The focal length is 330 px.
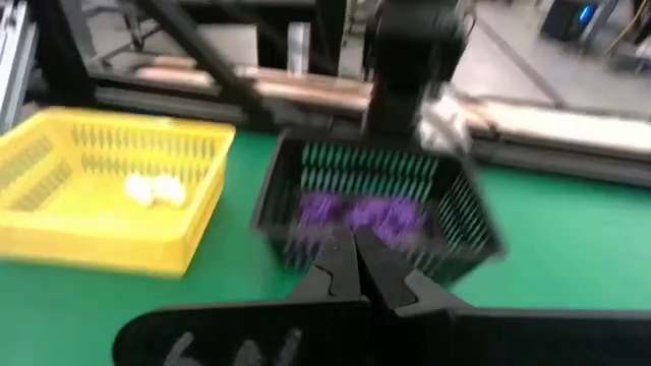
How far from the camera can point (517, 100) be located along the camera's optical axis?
2.321 m

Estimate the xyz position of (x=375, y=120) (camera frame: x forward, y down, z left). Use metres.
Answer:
(0.335, -0.065, -0.048)

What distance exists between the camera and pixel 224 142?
9.98 inches

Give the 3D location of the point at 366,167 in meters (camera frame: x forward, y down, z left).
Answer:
(0.274, -0.014, -0.031)

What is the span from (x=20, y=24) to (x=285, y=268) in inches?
12.22

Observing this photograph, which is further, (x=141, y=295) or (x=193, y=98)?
(x=193, y=98)

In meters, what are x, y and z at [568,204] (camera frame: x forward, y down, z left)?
(0.319, 0.020, -0.234)

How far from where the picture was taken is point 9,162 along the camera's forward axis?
0.221 meters

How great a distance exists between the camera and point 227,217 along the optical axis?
0.266 metres

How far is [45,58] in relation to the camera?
1.040 feet

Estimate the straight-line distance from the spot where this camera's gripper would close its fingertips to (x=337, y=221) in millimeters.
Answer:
153

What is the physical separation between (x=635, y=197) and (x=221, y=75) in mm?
436

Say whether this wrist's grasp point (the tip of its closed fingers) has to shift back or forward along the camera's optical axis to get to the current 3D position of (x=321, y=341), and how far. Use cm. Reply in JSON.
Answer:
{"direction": "back", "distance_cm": 7.3}

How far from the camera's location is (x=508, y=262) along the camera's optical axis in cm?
25.9

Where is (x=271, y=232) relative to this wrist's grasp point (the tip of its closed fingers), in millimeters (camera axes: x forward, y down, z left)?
(86, 10, 45)

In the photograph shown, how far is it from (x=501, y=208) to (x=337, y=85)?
259 millimetres

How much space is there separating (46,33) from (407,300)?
1.308 feet

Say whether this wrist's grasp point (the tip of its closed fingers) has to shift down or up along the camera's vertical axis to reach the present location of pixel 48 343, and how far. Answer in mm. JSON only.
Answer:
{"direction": "down", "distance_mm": 72}

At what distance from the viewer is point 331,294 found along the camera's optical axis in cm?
6.1

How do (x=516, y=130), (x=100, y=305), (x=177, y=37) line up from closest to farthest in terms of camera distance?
(x=100, y=305) < (x=177, y=37) < (x=516, y=130)

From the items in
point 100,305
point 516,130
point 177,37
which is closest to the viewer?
point 100,305

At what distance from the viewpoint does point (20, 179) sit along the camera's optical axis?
0.228m

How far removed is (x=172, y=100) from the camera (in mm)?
369

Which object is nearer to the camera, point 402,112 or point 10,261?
point 10,261

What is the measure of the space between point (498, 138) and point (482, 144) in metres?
0.029

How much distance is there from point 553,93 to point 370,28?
111.59 inches

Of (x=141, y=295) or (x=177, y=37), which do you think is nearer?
(x=141, y=295)
